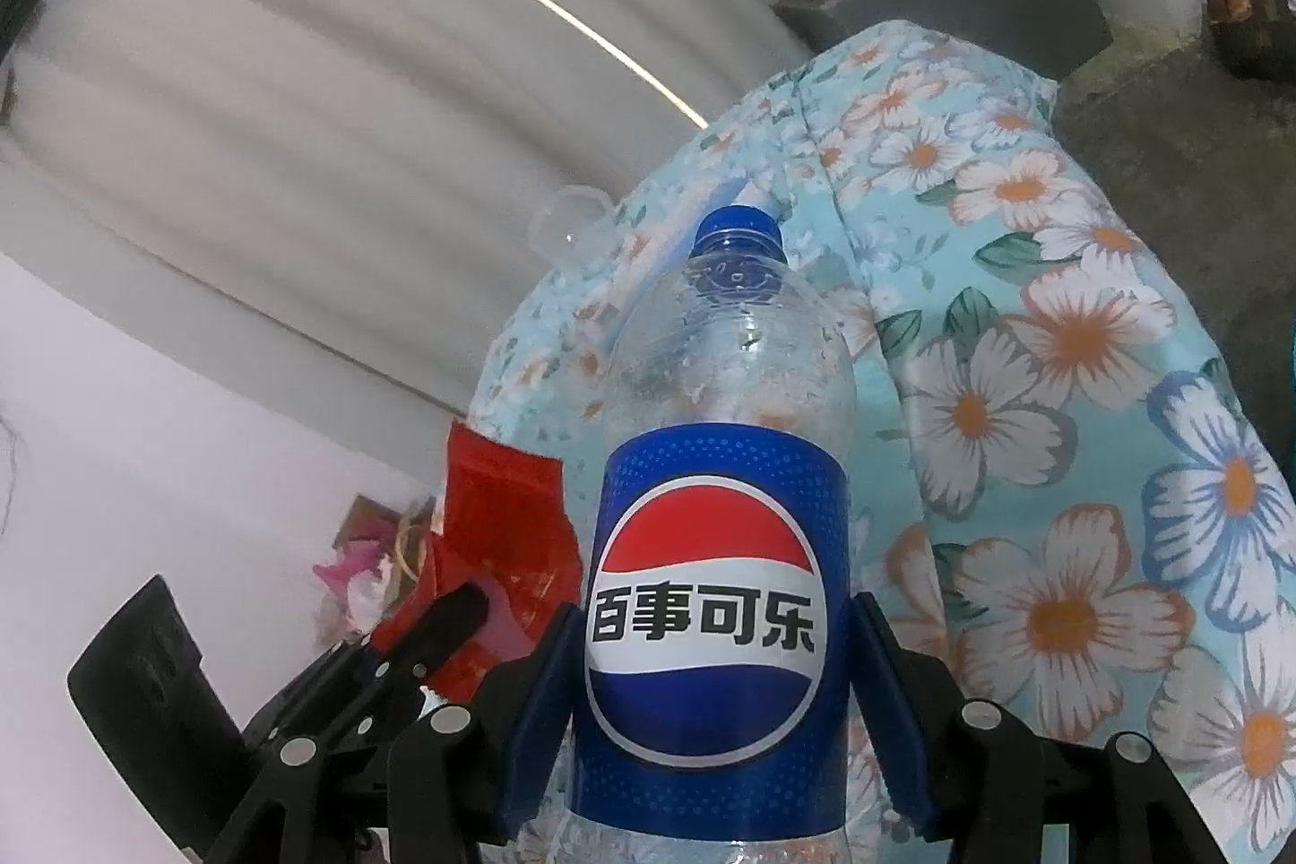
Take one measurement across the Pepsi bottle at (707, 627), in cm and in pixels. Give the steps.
Actual span ≈ 4.8 cm
Opposite edges: (587, 627), (844, 628)
Span in pixels = √((844 − 587)² + (628 − 627)²) = 257 px
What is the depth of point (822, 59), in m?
0.381
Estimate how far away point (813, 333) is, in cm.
12.5
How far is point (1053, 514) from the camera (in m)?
0.143
